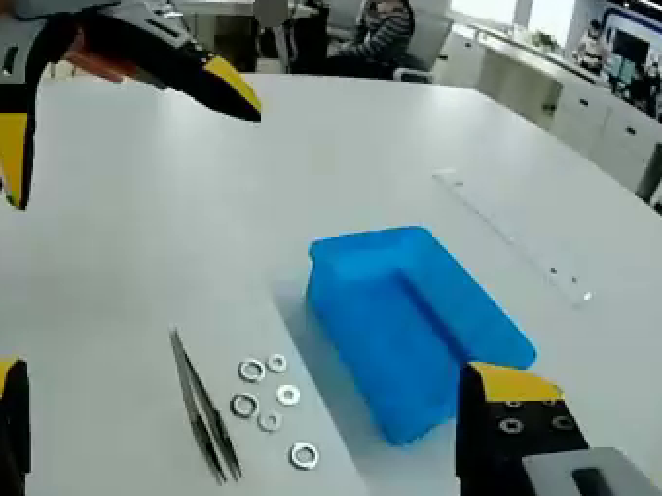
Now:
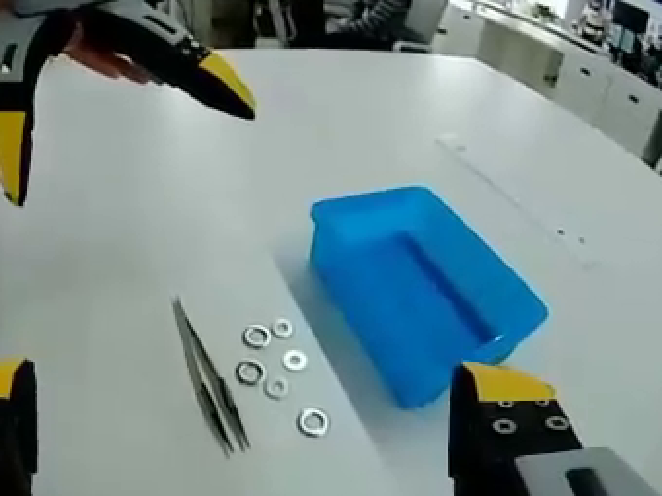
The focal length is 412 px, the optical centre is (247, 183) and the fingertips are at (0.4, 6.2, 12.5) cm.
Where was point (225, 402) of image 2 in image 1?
[220, 433]
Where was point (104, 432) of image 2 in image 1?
[99, 458]
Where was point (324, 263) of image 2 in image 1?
[320, 301]
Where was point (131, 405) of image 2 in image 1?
[127, 433]
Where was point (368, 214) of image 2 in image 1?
[366, 253]
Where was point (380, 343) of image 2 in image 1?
[373, 380]
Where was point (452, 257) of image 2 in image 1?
[446, 298]
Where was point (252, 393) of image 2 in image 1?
[245, 426]
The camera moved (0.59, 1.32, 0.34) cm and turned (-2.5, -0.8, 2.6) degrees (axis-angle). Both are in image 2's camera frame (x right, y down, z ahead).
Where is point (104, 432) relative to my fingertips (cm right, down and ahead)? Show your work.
Same point in image 1: (99, 458)
Lens distortion: too large to triangulate
Depth: about 19.6 cm
Right of the camera: about -8.3 cm
Down from the camera: about 14.4 cm
Offset = (right, down, depth) - fingertips = (-8.3, 14.4, 19.6) - (0.4, 6.2, 12.5) = (-8.7, 8.2, 7.1) cm
Would the fingertips close on that exact spot? no
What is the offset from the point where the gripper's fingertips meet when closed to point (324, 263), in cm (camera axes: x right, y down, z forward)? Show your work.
Same point in image 1: (320, 301)
Lens distortion: too large to triangulate
Depth: about 30.5 cm
Right of the camera: about 5.8 cm
Down from the camera: about 6.1 cm
Offset = (right, down, depth) - fingertips = (5.8, 6.1, 30.5) - (0.4, 6.2, 12.5) = (5.4, -0.1, 18.0) cm
Would the fingertips close on that exact spot? no
